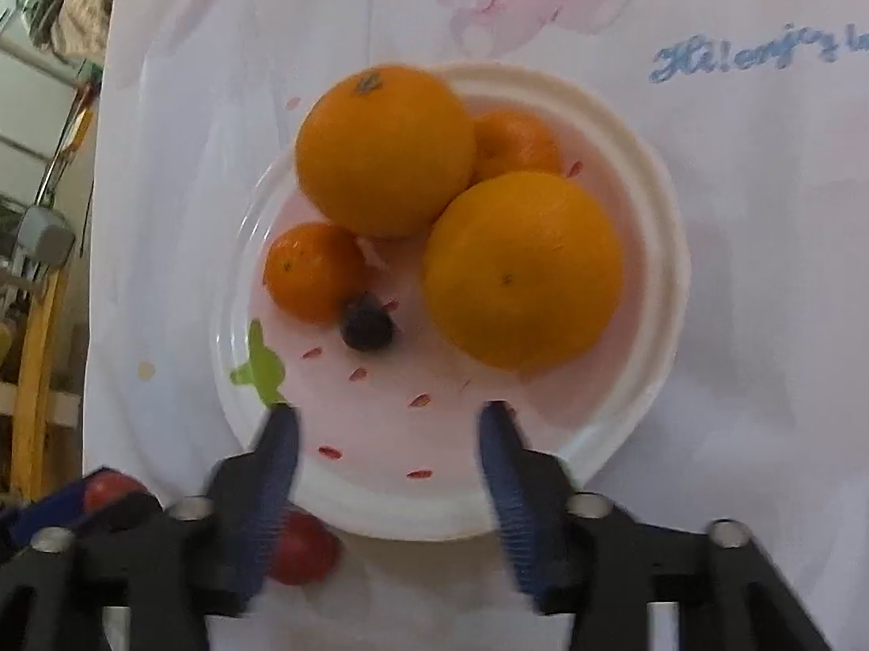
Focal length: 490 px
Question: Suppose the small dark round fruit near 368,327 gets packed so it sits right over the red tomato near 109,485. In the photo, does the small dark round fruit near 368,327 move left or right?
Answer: left

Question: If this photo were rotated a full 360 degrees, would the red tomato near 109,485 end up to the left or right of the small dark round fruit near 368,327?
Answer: left

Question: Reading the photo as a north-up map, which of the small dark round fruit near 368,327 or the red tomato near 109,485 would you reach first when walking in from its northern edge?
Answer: the small dark round fruit

